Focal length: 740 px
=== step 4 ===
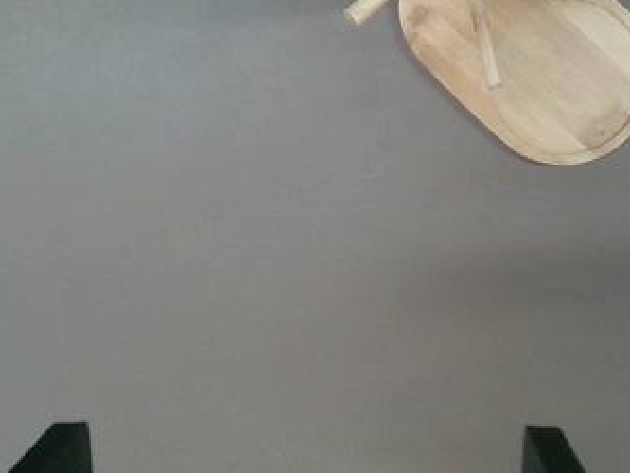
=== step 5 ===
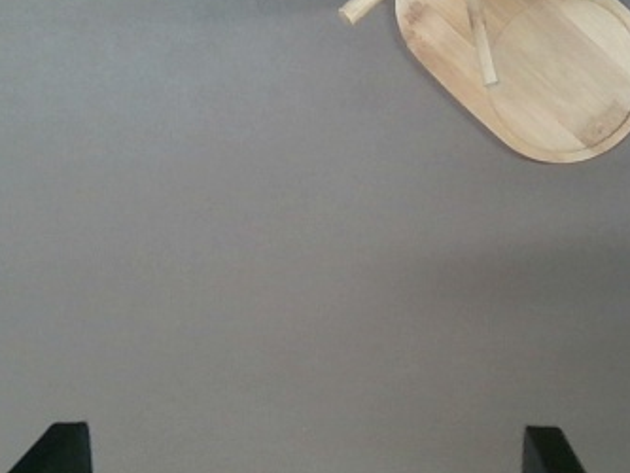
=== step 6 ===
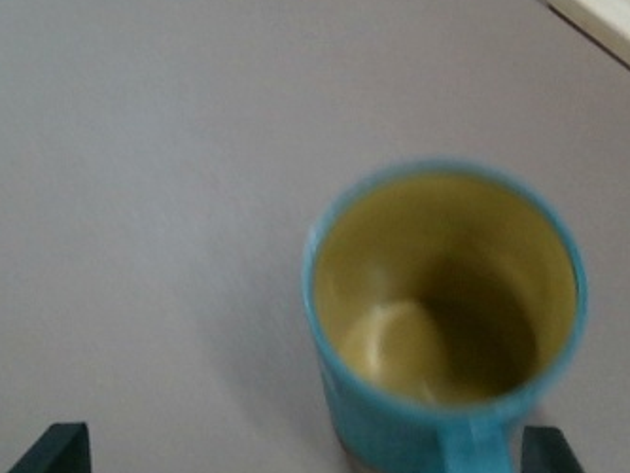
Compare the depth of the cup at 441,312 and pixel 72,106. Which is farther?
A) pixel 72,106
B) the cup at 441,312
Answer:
A) pixel 72,106
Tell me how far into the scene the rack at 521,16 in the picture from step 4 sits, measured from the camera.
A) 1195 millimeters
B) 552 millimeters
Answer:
B) 552 millimeters
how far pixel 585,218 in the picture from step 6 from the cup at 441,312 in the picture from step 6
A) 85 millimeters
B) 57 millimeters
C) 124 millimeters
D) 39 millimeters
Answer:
A) 85 millimeters
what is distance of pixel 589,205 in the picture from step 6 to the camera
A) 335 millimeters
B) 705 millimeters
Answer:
A) 335 millimeters
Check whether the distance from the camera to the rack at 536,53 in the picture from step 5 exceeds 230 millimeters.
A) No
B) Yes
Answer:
B) Yes
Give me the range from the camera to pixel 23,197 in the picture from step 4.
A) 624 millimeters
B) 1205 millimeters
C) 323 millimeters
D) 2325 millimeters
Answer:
A) 624 millimeters
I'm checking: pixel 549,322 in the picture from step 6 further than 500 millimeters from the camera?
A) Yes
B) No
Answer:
B) No
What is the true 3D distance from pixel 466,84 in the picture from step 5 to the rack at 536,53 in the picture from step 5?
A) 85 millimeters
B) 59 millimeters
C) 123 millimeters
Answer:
B) 59 millimeters
